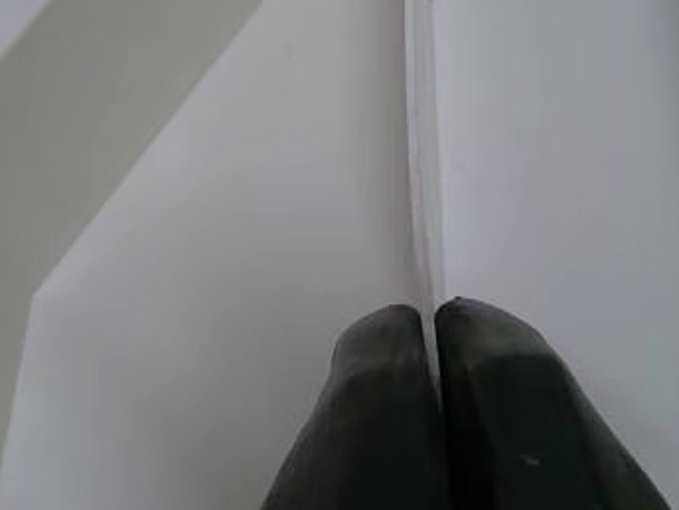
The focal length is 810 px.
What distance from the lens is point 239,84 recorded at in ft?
0.545

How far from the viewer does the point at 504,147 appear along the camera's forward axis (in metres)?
0.140

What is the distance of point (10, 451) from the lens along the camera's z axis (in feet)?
0.431

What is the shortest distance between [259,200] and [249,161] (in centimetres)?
1.0

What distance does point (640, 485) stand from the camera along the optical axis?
0.212 feet

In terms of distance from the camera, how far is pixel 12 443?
0.433 ft

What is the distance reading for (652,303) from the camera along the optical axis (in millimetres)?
116

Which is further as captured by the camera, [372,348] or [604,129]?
[604,129]

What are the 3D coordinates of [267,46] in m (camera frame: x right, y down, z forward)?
(-0.015, -0.044, 0.170)

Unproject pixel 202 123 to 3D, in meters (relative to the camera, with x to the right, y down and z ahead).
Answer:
(-0.028, -0.026, 0.162)

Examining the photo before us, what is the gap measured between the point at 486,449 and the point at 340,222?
80 mm

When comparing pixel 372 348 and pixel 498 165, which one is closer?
pixel 372 348

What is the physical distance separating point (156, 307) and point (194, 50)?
0.187 feet

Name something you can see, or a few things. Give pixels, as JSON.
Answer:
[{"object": "thin rib", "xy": [411, 80]}]

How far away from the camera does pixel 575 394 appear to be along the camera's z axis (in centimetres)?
7.3

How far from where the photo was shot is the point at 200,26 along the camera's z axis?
0.548ft
